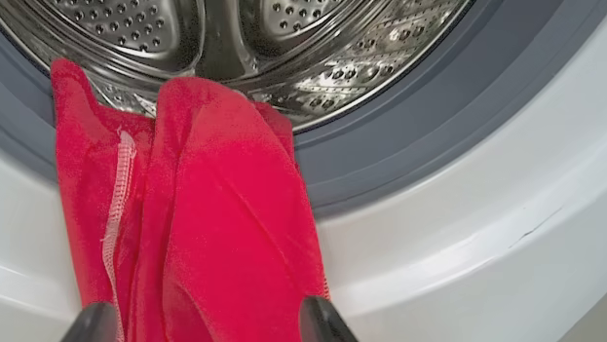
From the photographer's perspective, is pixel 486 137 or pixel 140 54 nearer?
pixel 486 137

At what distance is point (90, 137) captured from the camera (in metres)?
0.209

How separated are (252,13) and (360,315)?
0.302 meters

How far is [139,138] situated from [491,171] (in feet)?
0.631

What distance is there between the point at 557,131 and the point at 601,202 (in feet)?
0.188

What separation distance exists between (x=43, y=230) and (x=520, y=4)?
26.0 centimetres

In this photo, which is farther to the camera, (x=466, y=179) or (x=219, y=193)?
(x=466, y=179)

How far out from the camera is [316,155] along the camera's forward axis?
0.278 meters

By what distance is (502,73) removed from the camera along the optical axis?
0.252 meters

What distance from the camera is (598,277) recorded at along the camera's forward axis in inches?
13.99

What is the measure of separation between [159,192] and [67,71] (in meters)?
0.079

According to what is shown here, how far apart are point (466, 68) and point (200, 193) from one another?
15.2 centimetres

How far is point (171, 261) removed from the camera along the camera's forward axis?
210 millimetres

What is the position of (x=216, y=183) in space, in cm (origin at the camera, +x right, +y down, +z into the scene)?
(-4.0, 0.6, 21.8)

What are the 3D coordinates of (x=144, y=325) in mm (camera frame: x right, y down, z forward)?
(-81, 80, 230)

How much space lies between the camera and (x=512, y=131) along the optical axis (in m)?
0.273

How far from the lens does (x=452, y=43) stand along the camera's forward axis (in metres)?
0.282

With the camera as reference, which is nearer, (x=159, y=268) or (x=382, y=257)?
(x=159, y=268)

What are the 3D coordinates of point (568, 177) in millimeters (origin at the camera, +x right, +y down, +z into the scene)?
(147, 5, 293)

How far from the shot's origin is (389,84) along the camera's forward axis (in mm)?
300

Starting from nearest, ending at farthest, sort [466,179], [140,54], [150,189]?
[150,189]
[466,179]
[140,54]

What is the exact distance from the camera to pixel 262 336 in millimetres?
226

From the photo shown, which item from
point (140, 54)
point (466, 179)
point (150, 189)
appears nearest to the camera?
point (150, 189)
